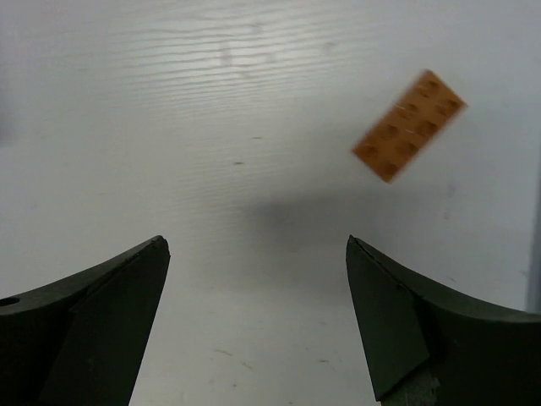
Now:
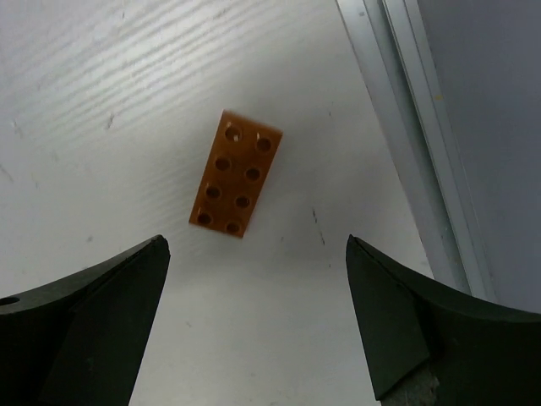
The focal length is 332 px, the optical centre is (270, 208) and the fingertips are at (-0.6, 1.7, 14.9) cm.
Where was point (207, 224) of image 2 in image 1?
[367, 158]
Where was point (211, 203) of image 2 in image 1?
[381, 140]
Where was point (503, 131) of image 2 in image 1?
out of view
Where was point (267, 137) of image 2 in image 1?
[455, 100]
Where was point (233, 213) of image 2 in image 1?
[394, 155]
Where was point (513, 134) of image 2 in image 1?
out of view
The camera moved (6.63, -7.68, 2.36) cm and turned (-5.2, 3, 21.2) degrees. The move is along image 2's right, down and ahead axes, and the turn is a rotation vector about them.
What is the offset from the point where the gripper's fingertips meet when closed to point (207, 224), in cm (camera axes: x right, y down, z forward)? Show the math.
Match in image 1: (367, 158)
Lens distortion: small
Without the rotation = (367, 158) rotated by (5.2, -3, -21.2) degrees = (320, 99)
Shift in y = 99 - 224 = -125 px
Pixels from centre = 99 - 208 = -109 px
Depth = (focal length × move down - pixels from centre × move ahead) / shift = (332 × (-7.68) - (-109) × 2.36) / (-125) = (-2549.76 - (-257.24)) / (-125) = -2292.52 / (-125) = 18.3 cm
Right of the camera = (x - centre x) × depth / focal length = (207 - 270) × 18.3 / 332 = -3.5 cm
Down from the camera = (y - centre y) × depth / focal length = (224 - 208) × 18.3 / 332 = 0.9 cm
From the fingertips = (right, down, depth) - fingertips = (-3.5, 0.9, 18.3) - (-0.6, 1.7, 14.9) = (-2.9, -0.8, 3.4) cm
If I closed now, would that point be between the fingertips? no
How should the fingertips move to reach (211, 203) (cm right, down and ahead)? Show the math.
Match in image 1: (381, 140)
Lens distortion: small
Without the rotation = (381, 140) rotated by (5.2, -3, -21.2) degrees = (327, 76)
Shift in y = 76 - 203 = -127 px
Pixels from centre = 76 - 208 = -132 px
Depth = (focal length × move down - pixels from centre × move ahead) / shift = (332 × (-7.68) - (-132) × 2.36) / (-127) = (-2549.76 - (-311.52)) / (-127) = -2238.24 / (-127) = 17.6 cm
Right of the camera = (x - centre x) × depth / focal length = (211 - 270) × 17.6 / 332 = -3.1 cm
Down from the camera = (y - centre y) × depth / focal length = (203 - 208) × 17.6 / 332 = -0.3 cm
From the fingertips = (right, down, depth) - fingertips = (-3.1, -0.3, 17.6) - (-0.6, 1.7, 14.9) = (-2.5, -2.0, 2.7) cm
If I closed now, would that point be between the fingertips? no
